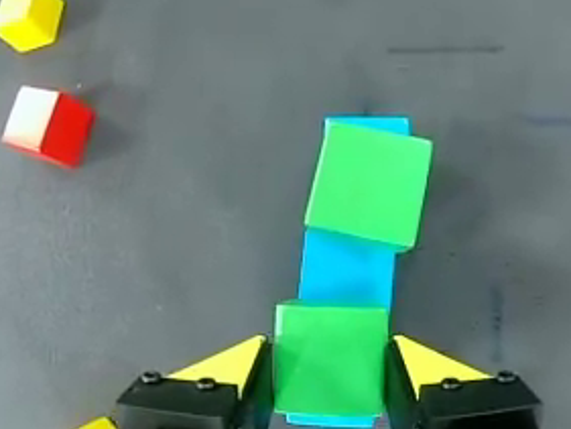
the depth move for the green cube at (368, 181) to reach the yellow cube at (31, 9), relative to the camera, is farther
Answer: to be horizontally centred in the photo, the yellow cube at (31, 9) moves right.
The horizontal direction the green cube at (368, 181) must move in the image to reach the red cube at (49, 125) is left.
